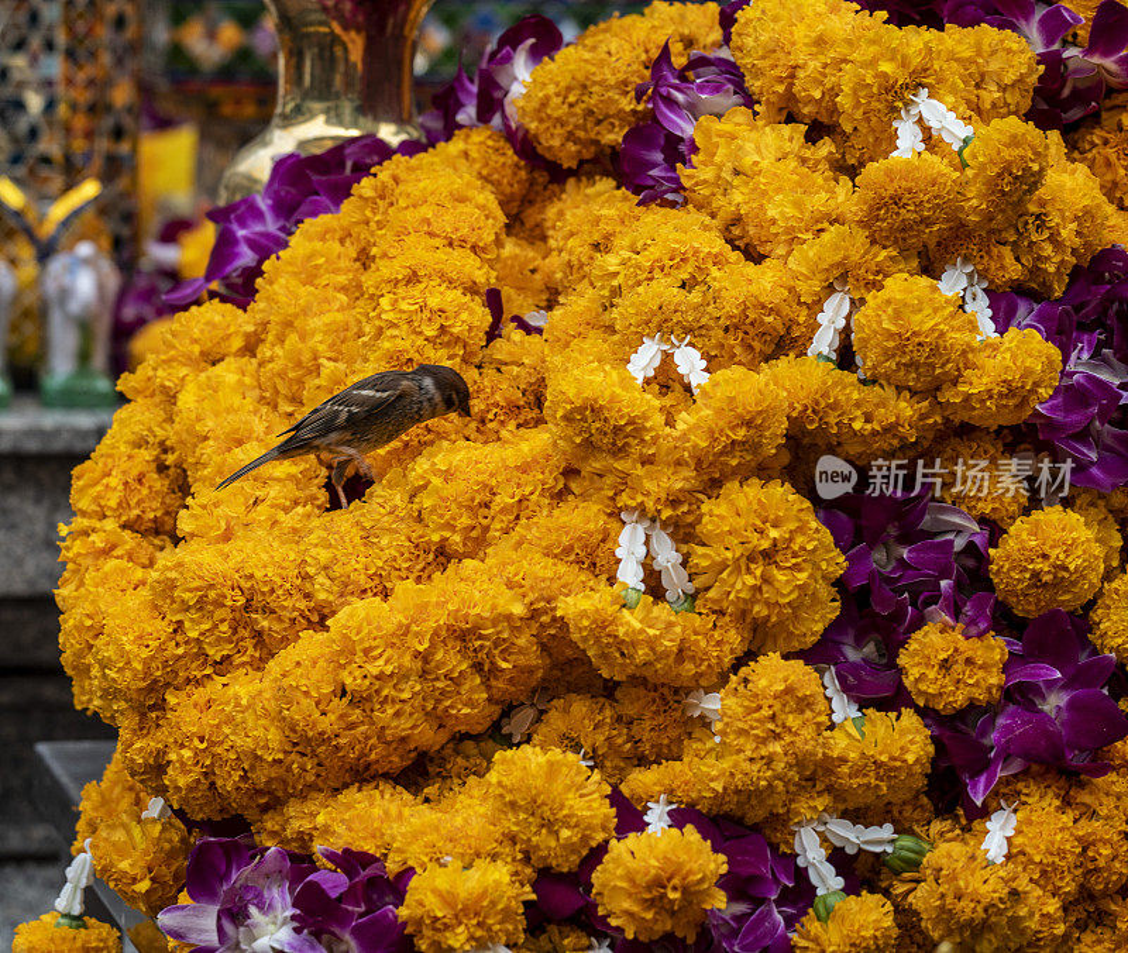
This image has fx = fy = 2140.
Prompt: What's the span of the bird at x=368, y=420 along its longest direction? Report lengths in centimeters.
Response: Around 12.2 cm.

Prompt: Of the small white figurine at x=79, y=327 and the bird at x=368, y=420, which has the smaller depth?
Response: The bird.

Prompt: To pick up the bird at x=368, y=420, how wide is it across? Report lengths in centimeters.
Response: Around 4.3 cm.

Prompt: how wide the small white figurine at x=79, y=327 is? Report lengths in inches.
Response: Around 2.3 in.

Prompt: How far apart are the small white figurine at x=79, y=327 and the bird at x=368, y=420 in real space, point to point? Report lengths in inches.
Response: Around 40.7 in.

